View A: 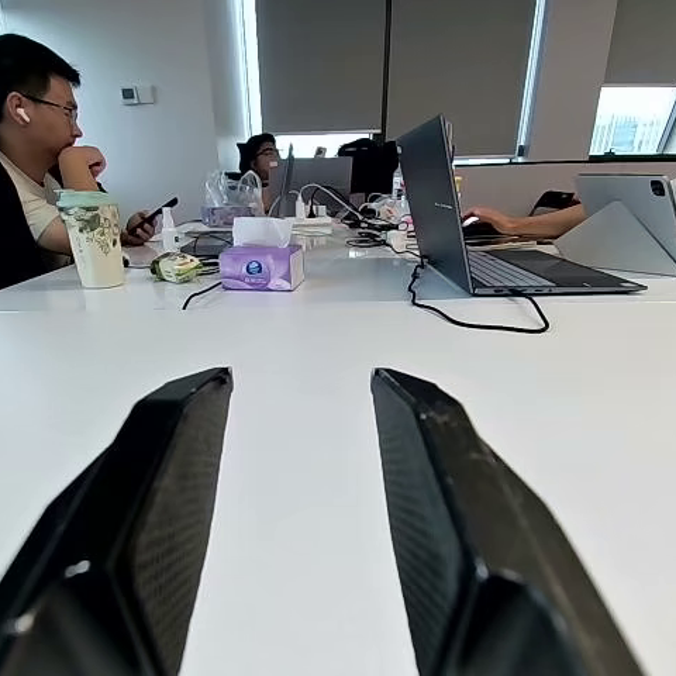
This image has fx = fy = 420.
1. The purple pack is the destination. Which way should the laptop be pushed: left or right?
left
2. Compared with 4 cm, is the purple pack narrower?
No.
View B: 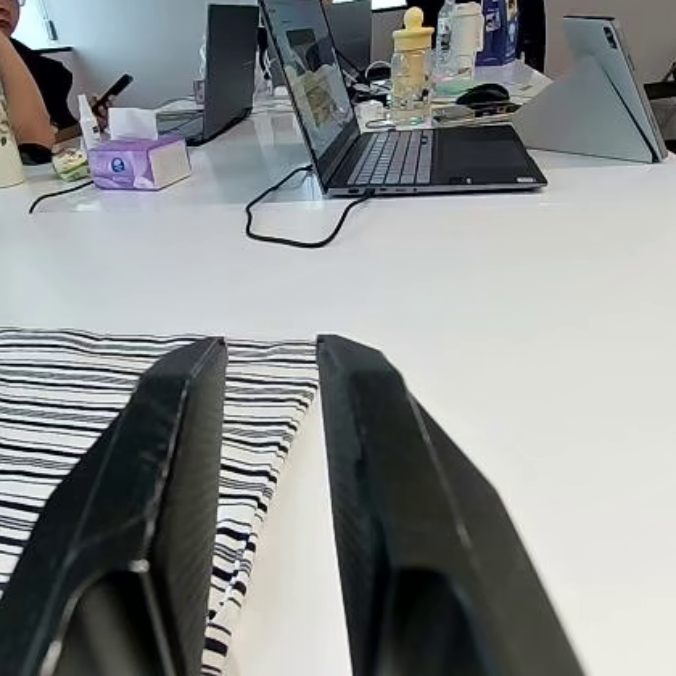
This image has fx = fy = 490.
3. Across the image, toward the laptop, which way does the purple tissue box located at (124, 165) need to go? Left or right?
right
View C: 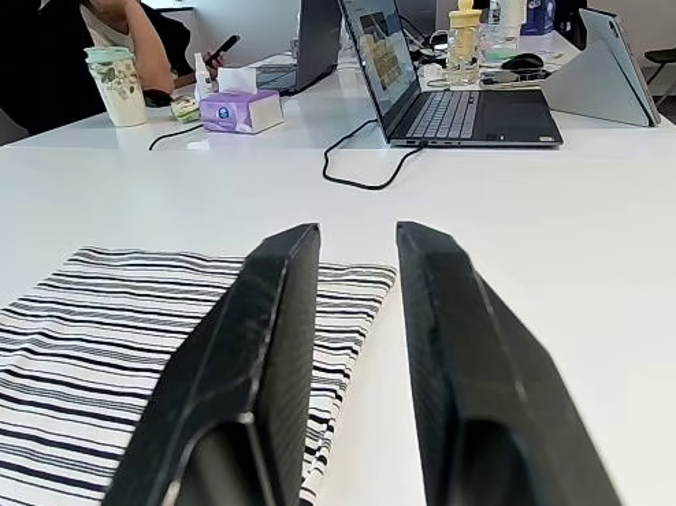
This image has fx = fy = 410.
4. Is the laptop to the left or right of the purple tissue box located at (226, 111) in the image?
right
